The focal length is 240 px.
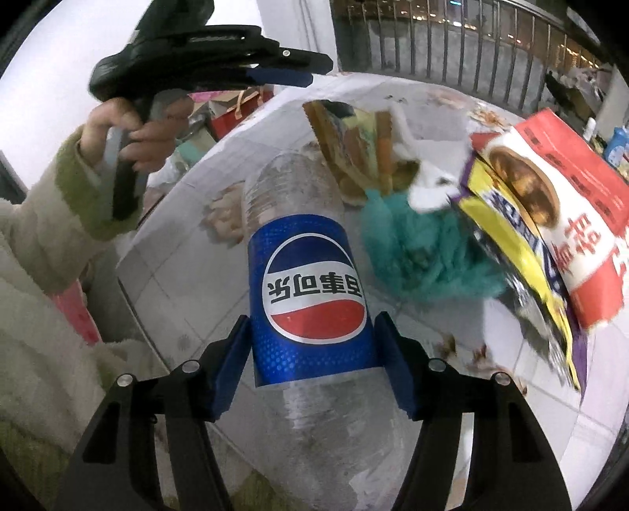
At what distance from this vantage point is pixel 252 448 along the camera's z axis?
0.368 feet

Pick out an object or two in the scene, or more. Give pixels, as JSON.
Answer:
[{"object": "yellow-purple wrapper", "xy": [518, 252]}, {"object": "orange snack wrapper", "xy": [353, 145]}, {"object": "teal crumpled bag", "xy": [412, 252]}, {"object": "red-white food bag", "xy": [565, 204]}, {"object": "clear plastic Pepsi bottle", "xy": [308, 299]}]

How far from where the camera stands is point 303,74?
17.0cm

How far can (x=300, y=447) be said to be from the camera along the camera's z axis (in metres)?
0.11

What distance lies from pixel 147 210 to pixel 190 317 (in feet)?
4.01

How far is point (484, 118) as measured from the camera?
10.02 inches

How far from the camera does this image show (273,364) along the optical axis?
0.281 feet

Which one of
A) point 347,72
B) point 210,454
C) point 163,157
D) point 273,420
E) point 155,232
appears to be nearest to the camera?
point 210,454

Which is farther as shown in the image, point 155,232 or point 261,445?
point 155,232

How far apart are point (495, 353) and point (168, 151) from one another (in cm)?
27.9

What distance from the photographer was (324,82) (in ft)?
1.27

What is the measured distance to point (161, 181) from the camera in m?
1.15

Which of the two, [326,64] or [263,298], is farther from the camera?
[326,64]

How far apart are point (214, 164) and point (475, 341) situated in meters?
0.33

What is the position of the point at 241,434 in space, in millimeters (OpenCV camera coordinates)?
(-44, 109, 118)

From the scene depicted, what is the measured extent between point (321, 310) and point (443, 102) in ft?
1.31

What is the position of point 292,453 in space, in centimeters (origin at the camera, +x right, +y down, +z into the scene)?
(-1.1, 11.4, 10.8)

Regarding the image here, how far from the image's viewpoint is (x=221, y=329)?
0.522 ft
